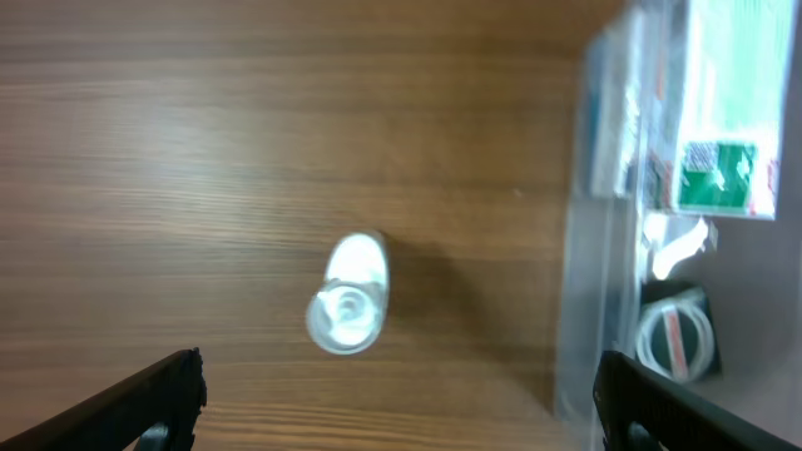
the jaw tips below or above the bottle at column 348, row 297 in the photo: below
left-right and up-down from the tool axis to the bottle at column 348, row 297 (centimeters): 2 to the left and 3 down
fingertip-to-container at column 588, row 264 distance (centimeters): 25
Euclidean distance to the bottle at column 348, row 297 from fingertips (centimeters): 8
